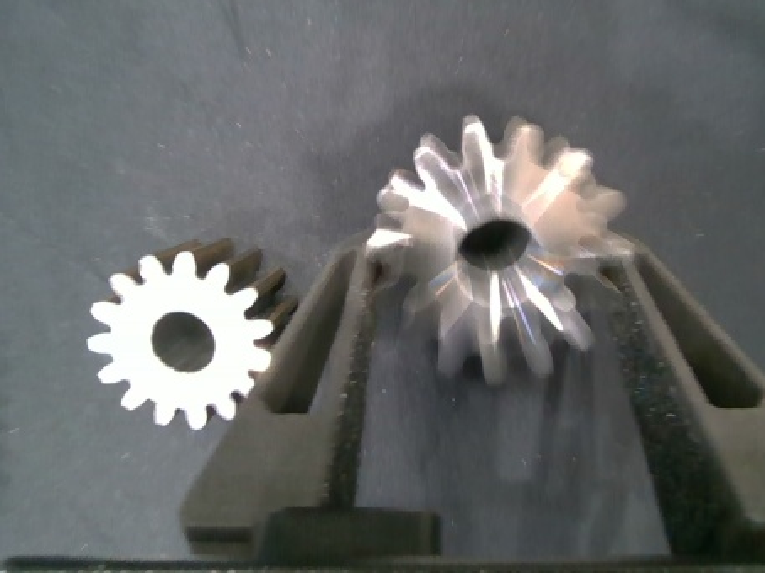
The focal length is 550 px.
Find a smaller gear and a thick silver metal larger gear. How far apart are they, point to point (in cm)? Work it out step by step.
Smaller gear: at (187, 334), depth ≈ 13.0 cm
Thick silver metal larger gear: at (491, 221), depth ≈ 10.8 cm
Gap in the image plane ≈ 7.4 cm
Depth gap = 13.0 − 10.8 = 2.2 cm
Straight-line distance = √(gap in the image plane² + depth gap²) = √(7.4² + 2.2²) = 7.7 cm
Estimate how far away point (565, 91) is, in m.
0.138
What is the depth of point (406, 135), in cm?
14.0
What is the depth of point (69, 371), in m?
0.151
